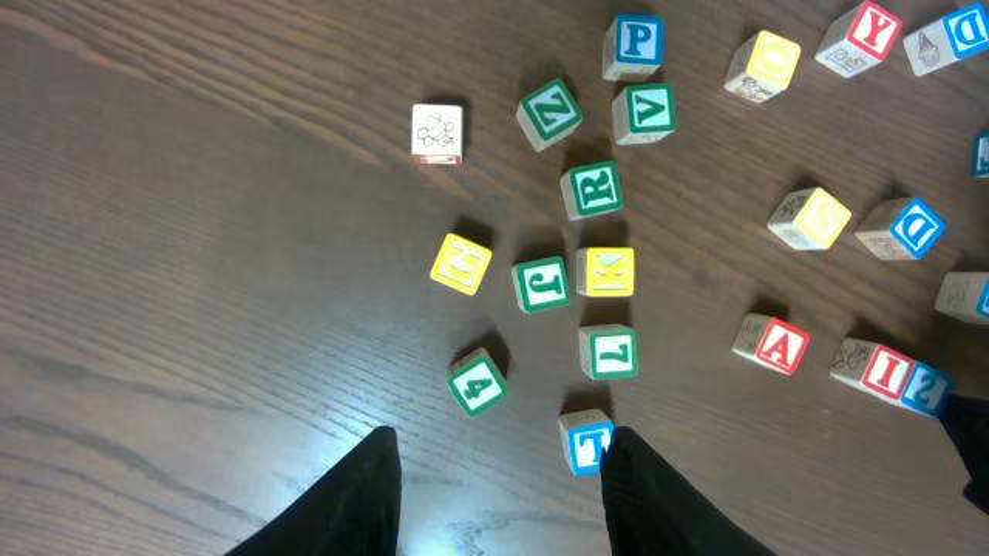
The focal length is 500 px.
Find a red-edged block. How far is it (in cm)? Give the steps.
Position in the image: (890, 368)
Edges: (878, 393), (897, 354)
Apparent span = √((897 − 878)² + (393 − 354)²) = 43 px
Physical span ≈ 2.9 cm
Distance = focal length × physical span ÷ apparent span = 500 × 2.9 ÷ 43 = 33.7 cm
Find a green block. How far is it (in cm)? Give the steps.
Position in the image: (541, 280)
Edges: (516, 291), (568, 279)
Apparent span = √((568 − 516)² + (291 − 279)²) = 53 px
Physical span ≈ 3.2 cm
Distance = focal length × physical span ÷ apparent span = 500 × 3.2 ÷ 53 = 30.2 cm
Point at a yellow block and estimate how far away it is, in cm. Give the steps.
Position in the image: (458, 267)
Edges: (437, 254), (483, 274)
Apparent span = √((483 − 437)² + (274 − 254)²) = 50 px
Physical span ≈ 3.0 cm
Distance = focal length × physical span ÷ apparent span = 500 × 3.0 ÷ 50 = 30.0 cm
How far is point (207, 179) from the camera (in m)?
0.323
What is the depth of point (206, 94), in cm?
32.2
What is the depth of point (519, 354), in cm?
34.1
